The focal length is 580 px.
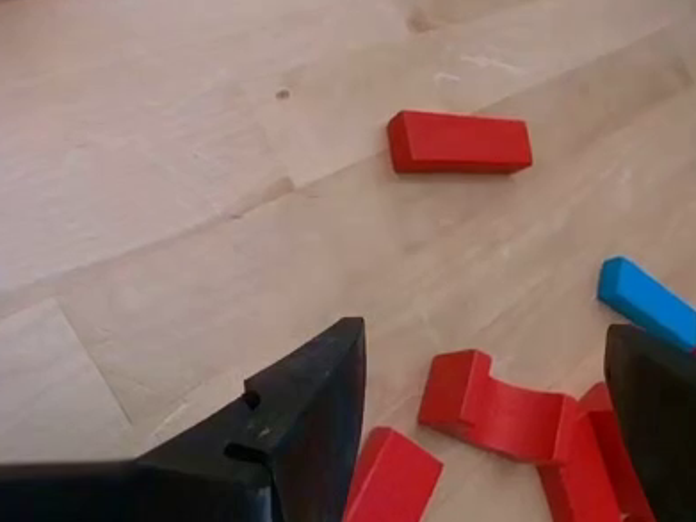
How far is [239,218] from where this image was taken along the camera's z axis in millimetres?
228

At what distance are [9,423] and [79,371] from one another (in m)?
0.022

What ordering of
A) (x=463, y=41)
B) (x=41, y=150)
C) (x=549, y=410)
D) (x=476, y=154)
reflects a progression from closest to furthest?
1. (x=41, y=150)
2. (x=549, y=410)
3. (x=476, y=154)
4. (x=463, y=41)

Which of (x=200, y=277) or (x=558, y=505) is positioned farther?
(x=558, y=505)

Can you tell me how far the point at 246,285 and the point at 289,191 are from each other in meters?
0.043

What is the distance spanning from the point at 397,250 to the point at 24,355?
14.0 centimetres

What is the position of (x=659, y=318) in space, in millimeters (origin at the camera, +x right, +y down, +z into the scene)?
(179, 33, 309)

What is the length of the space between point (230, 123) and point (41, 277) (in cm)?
8.6

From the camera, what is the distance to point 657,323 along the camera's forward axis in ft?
1.017

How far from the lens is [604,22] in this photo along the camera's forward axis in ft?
1.225

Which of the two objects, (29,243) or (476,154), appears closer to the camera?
(29,243)

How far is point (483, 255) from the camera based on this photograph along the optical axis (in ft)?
0.910

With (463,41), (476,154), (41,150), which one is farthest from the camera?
(463,41)

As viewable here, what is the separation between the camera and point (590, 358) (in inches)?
11.61

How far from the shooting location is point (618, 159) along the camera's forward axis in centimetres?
34.5

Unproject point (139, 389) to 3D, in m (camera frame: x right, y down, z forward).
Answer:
(-0.067, 0.042, 0.201)

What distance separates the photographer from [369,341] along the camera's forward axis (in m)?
0.240

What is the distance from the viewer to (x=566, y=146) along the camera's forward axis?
0.324 metres

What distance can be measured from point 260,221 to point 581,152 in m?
0.205

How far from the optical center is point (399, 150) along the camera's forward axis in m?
0.260

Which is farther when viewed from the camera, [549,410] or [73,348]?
[549,410]

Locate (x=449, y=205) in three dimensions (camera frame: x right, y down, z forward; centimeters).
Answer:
(4.9, -2.7, 27.4)

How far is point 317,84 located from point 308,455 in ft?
0.690
